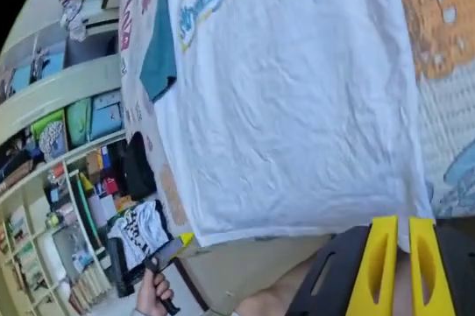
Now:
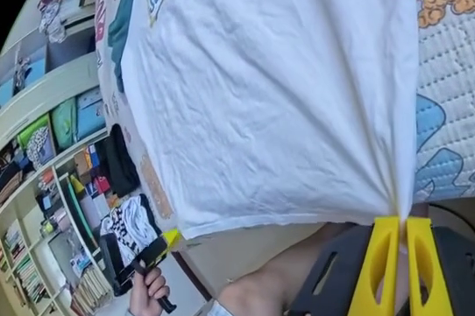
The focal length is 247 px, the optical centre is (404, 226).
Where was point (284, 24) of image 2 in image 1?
[302, 76]
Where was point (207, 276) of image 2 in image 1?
[205, 287]
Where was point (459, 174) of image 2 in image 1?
[432, 199]
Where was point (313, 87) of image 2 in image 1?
[323, 128]
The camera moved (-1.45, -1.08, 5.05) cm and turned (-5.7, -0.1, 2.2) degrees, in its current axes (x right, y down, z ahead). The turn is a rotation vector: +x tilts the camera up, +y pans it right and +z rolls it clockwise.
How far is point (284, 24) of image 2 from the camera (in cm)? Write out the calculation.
Same point in image 1: (302, 76)
Lens distortion: too large to triangulate
Depth by eye ≈ 12.6 cm
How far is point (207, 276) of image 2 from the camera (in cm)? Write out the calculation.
Same point in image 1: (205, 287)
Lens distortion: too large to triangulate
Depth by eye ≈ 201.0 cm
